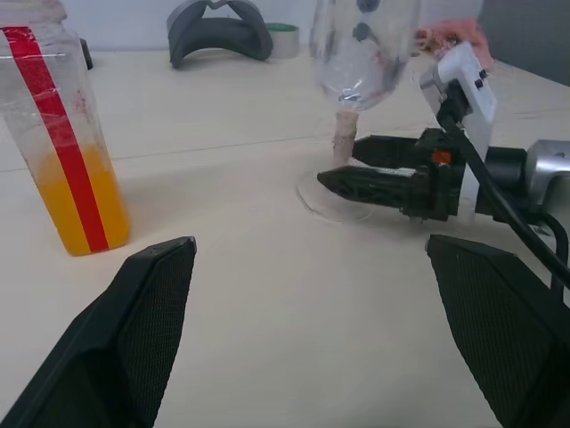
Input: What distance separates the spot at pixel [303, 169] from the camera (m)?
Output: 0.35
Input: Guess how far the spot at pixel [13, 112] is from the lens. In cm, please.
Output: 18
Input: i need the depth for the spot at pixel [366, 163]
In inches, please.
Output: 12
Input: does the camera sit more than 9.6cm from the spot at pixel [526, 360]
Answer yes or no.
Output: no
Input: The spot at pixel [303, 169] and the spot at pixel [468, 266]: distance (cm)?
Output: 27
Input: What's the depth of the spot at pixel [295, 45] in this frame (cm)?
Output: 64
